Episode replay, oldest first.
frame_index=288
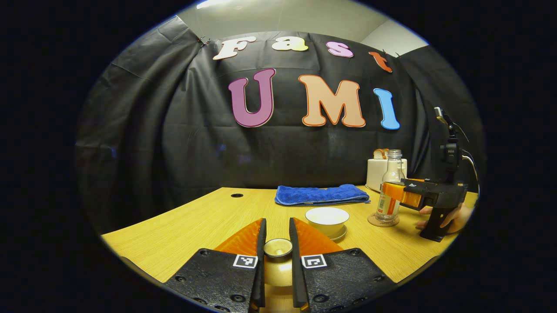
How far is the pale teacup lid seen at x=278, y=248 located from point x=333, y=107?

68.4 cm.

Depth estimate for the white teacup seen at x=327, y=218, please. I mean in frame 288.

23.8 cm.

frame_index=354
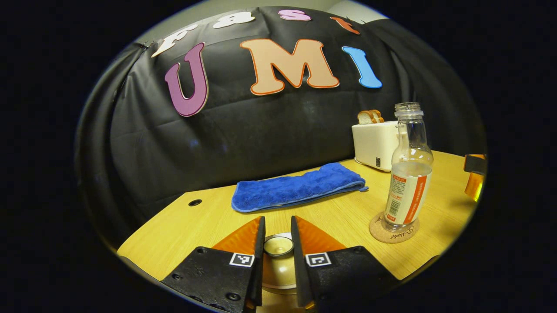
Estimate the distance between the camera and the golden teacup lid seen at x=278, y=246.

9.9 cm.

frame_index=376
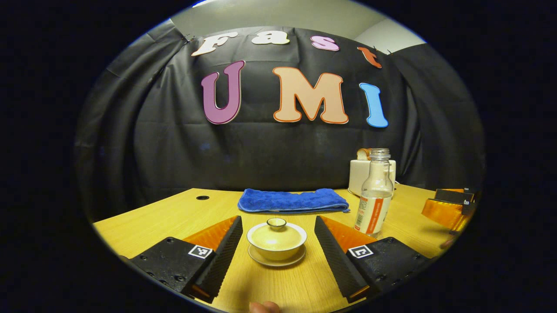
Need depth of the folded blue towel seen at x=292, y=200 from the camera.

40.7 cm.

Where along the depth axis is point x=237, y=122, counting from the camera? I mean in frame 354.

46.2 cm.

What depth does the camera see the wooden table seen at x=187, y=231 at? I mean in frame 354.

23.2 cm.

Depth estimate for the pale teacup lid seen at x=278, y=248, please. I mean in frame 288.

8.6 cm.

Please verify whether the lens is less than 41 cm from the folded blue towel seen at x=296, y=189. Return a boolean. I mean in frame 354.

True

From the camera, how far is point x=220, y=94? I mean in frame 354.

41.6 cm.

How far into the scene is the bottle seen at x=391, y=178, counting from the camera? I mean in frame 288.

24.5 cm.

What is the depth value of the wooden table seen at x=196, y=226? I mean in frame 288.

25.2 cm.

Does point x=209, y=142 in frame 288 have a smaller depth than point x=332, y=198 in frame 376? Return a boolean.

False

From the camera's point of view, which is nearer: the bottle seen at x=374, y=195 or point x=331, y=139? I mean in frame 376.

The bottle seen at x=374, y=195.

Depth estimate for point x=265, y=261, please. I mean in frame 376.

15.4 cm.

